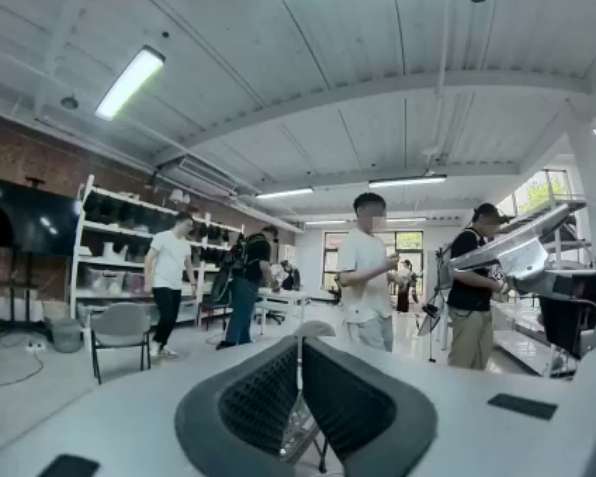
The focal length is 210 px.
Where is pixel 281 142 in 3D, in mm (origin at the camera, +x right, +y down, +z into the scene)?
(-233, -1372, 2874)

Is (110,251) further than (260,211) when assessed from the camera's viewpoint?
No

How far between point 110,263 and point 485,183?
20.628ft

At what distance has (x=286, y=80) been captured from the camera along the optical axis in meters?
1.762

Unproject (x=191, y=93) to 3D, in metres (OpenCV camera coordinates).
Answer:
(-1.152, -1.564, 1.888)

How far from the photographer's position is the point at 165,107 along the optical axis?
206.8 centimetres

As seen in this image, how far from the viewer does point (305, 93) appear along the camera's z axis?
1.918 metres

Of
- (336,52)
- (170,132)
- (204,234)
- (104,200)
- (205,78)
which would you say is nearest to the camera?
(336,52)

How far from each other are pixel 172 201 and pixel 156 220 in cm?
48.2

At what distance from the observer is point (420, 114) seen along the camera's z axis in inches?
78.44

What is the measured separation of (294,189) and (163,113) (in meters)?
2.398

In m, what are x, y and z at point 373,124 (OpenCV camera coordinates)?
(0.912, -1.382, 2.304)

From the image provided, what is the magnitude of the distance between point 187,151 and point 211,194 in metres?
1.670

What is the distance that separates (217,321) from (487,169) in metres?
5.392

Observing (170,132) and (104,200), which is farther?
(170,132)

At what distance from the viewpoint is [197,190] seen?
13.261 feet

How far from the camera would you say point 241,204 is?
4825 mm

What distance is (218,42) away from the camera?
1312 mm

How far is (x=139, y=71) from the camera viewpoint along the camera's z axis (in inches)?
44.64

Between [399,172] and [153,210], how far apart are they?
12.816ft

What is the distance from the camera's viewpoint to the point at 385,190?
166.91 inches

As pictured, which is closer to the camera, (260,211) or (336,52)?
(336,52)

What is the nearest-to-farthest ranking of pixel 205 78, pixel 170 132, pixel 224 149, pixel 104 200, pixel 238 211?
pixel 205 78 < pixel 104 200 < pixel 170 132 < pixel 224 149 < pixel 238 211
